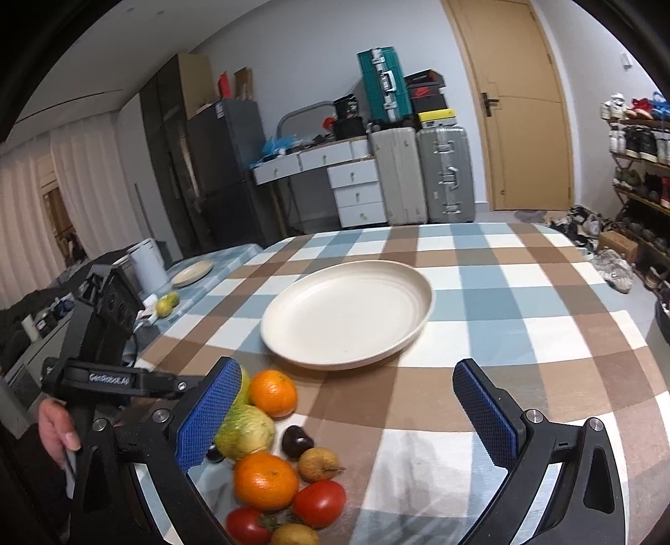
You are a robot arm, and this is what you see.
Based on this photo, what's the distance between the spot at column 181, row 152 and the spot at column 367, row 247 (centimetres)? 277.0 centimetres
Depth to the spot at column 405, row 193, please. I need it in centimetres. 194.7 centimetres
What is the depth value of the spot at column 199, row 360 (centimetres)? 29.6 centimetres
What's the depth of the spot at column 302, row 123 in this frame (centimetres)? 220.3 centimetres
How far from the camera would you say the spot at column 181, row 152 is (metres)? 2.059 metres
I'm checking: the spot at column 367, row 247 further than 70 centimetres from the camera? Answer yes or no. no
